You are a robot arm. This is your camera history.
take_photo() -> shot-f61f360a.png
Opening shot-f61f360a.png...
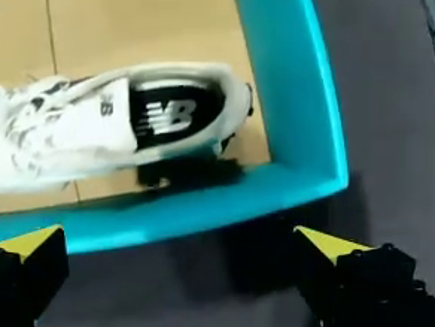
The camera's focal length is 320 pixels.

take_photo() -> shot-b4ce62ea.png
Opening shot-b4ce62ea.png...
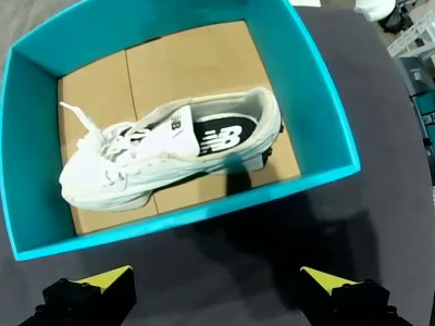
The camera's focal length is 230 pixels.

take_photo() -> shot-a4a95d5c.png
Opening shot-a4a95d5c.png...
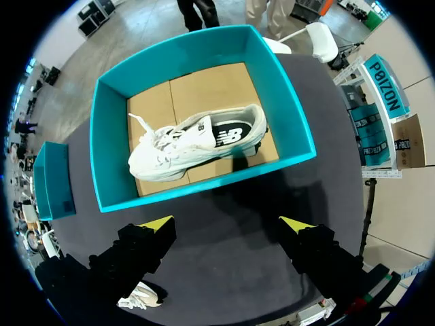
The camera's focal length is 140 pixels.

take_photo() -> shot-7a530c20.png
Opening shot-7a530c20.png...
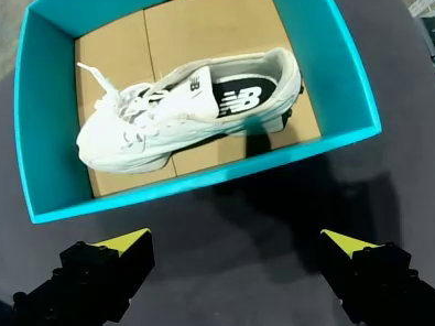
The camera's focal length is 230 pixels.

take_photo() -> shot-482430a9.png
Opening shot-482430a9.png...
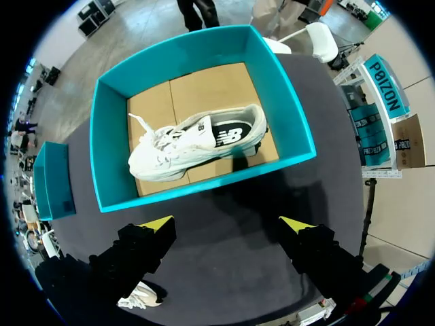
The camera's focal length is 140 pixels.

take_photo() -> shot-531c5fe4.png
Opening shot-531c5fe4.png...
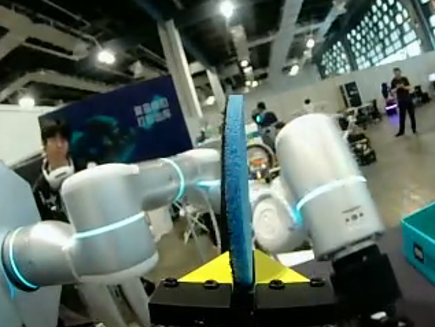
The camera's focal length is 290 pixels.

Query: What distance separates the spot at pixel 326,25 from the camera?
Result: 663.2 centimetres
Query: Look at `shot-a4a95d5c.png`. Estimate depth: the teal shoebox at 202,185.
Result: 17.5 centimetres
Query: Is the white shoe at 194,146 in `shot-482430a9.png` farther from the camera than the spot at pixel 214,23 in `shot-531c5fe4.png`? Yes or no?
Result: no
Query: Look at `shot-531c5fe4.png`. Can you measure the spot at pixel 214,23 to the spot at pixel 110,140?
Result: 589.6 centimetres
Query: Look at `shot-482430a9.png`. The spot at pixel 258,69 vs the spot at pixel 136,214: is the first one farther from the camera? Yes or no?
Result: no
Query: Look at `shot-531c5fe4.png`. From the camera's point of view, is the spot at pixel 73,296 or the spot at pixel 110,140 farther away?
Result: the spot at pixel 73,296
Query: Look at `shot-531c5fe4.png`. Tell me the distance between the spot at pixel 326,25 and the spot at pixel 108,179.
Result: 780.8 centimetres
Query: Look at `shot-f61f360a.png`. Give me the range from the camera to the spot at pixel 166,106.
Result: 27.3 centimetres
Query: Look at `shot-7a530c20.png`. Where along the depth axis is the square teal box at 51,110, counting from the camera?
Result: 25.9 centimetres
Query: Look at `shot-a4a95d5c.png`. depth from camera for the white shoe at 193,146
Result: 20.0 centimetres
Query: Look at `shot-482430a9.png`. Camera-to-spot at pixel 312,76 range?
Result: 33.0 centimetres
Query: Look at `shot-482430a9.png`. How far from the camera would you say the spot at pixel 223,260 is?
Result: 31.1 centimetres
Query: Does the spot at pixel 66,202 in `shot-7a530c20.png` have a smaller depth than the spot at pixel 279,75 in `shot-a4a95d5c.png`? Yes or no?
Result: no
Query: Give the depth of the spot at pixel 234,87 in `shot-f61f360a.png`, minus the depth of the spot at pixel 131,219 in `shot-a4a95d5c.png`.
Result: -10.7 centimetres
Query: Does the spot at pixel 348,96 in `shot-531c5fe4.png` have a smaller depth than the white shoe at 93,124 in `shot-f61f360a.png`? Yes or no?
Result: no
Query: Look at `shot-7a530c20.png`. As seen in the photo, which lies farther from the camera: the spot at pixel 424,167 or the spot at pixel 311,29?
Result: the spot at pixel 424,167
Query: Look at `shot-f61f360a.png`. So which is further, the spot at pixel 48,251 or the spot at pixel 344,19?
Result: the spot at pixel 344,19
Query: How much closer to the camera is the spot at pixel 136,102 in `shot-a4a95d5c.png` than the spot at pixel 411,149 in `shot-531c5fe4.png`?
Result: 389.9 centimetres
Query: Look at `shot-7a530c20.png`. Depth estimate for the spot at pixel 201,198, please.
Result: 32.0 centimetres
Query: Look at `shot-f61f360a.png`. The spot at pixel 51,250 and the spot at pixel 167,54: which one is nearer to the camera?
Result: the spot at pixel 51,250
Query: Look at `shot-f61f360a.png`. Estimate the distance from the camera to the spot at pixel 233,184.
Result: 27.3 centimetres
